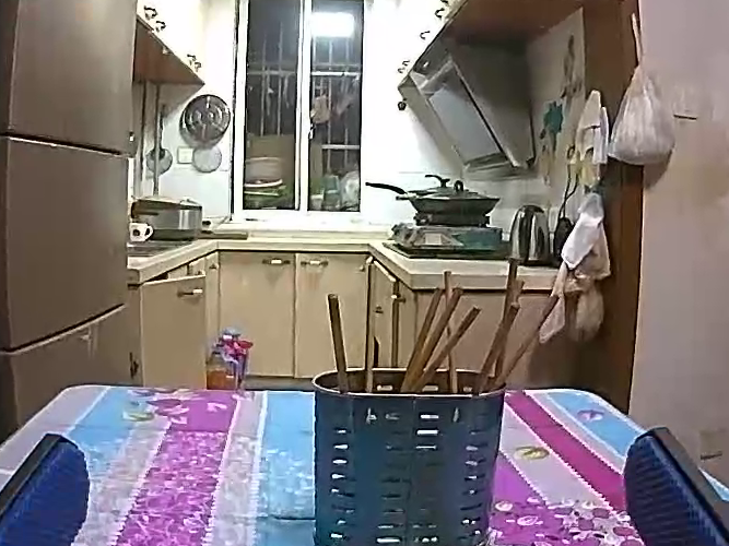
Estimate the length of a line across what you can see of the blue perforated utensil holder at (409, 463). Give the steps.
Actual size ~ 14.3 cm
Opposite edges: (315, 461), (495, 461)
Size in the image = 495 - 315 = 180 px
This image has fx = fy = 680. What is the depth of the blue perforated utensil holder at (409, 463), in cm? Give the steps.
Depth = focal length * actual size / size in the image = 680 * 14.3 / 180 = 54.0 cm
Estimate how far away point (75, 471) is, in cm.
10.5
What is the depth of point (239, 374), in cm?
304.3
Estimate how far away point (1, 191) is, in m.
0.964
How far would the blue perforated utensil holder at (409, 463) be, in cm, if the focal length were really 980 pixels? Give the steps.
Depth = focal length * actual size / size in the image = 980 * 14.3 / 180 = 77.9 cm
